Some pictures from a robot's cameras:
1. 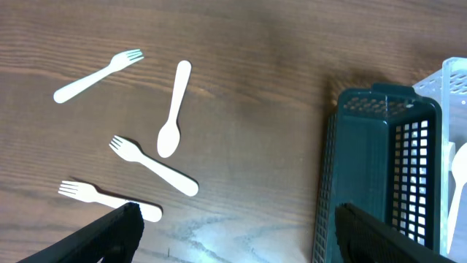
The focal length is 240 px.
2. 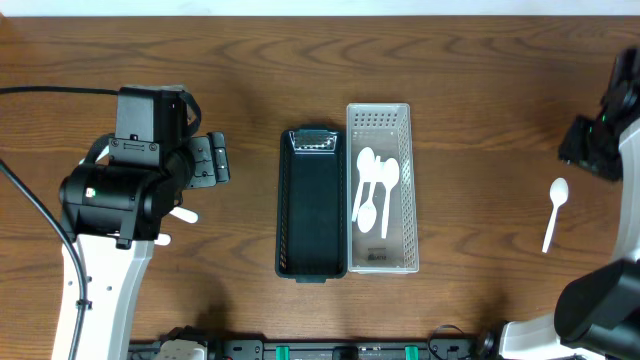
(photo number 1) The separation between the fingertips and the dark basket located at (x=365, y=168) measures 34.1cm.
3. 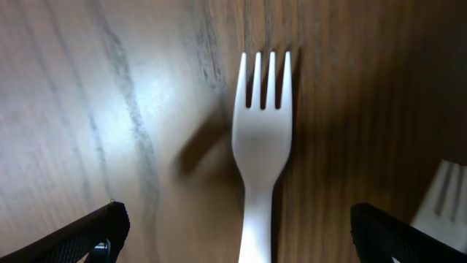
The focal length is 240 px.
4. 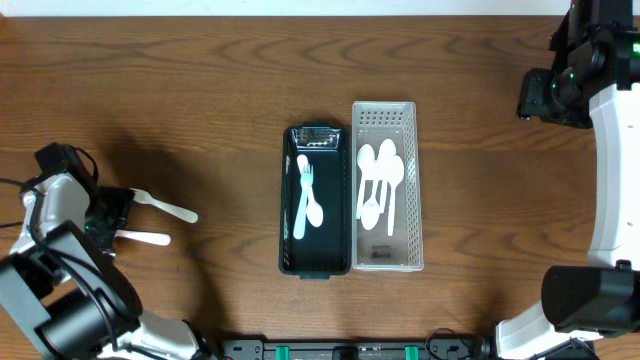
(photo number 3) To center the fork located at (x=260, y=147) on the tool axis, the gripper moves 1.3cm right and 1.7cm up.
